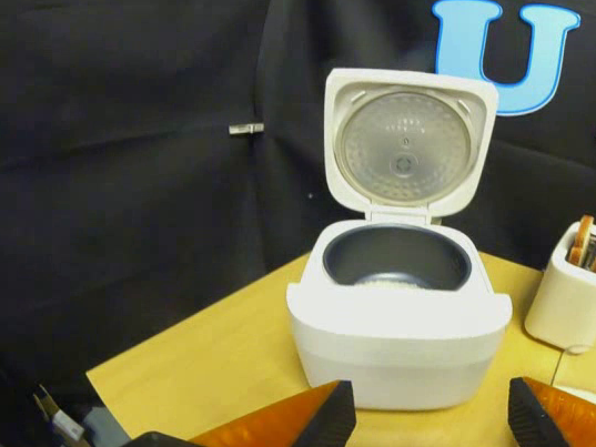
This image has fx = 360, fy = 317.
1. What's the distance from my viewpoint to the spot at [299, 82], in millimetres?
approx. 926 mm
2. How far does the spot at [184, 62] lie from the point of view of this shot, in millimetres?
approx. 816 mm
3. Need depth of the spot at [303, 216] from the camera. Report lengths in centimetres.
approx. 106.8 cm
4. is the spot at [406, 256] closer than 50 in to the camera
yes
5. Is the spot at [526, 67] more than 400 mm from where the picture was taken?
yes
